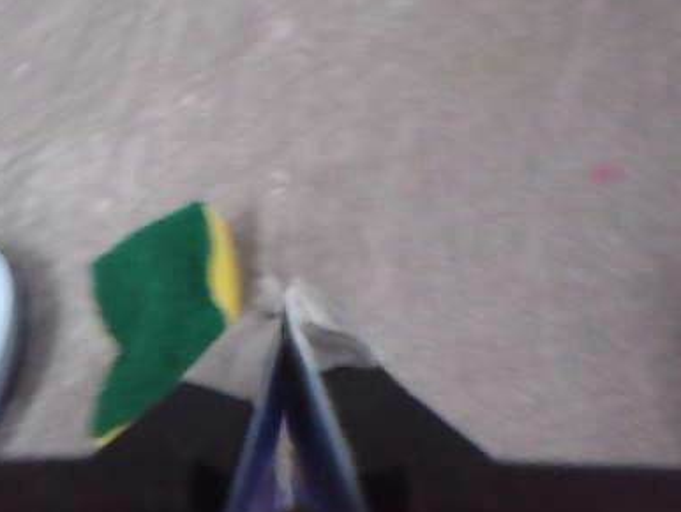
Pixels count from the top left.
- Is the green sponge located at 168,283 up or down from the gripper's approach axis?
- Down.
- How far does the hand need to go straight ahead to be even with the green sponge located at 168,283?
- 7 in.
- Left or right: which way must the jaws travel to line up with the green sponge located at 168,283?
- Left.
